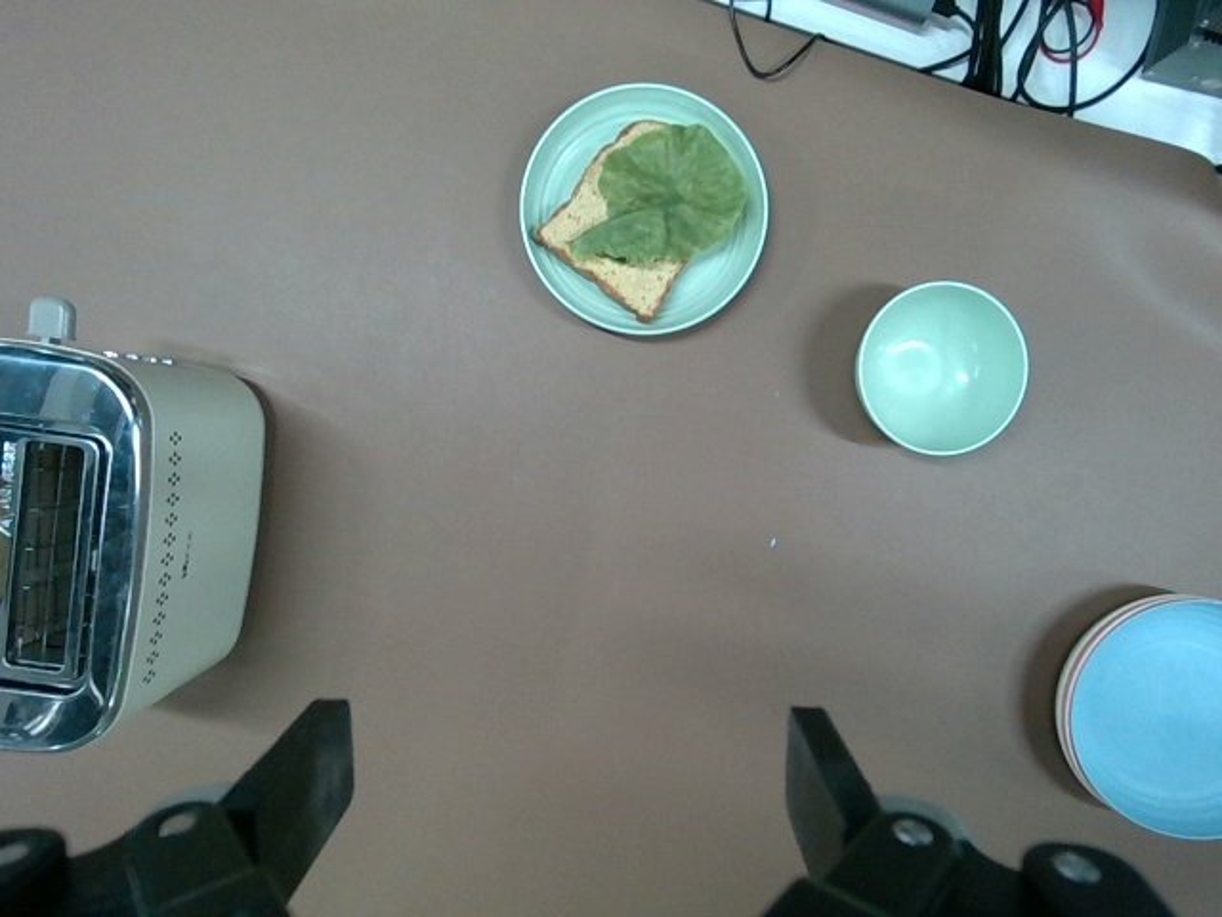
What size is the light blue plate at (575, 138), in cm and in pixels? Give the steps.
True size: about 20.2 cm
Edges: (644, 85), (644, 335)
Apparent size = 335 - 85 = 250 px
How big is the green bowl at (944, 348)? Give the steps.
True size: about 13.6 cm
Edges: (904, 446), (982, 290)
Apparent size = sqrt((982 - 904)^2 + (446 - 290)^2) = 174 px
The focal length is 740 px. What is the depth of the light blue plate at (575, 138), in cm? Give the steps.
Depth = focal length * true size / apparent size = 740 * 20.2 / 250 = 59.8 cm
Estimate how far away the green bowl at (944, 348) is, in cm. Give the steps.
Depth = focal length * true size / apparent size = 740 * 13.6 / 174 = 57.8 cm
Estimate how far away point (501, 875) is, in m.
0.64
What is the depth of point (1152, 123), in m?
0.63
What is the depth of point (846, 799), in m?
0.12
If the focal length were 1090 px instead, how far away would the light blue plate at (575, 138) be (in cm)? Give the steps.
Depth = focal length * true size / apparent size = 1090 * 20.2 / 250 = 88.1 cm
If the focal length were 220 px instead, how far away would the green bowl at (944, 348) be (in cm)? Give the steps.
Depth = focal length * true size / apparent size = 220 * 13.6 / 174 = 17.2 cm
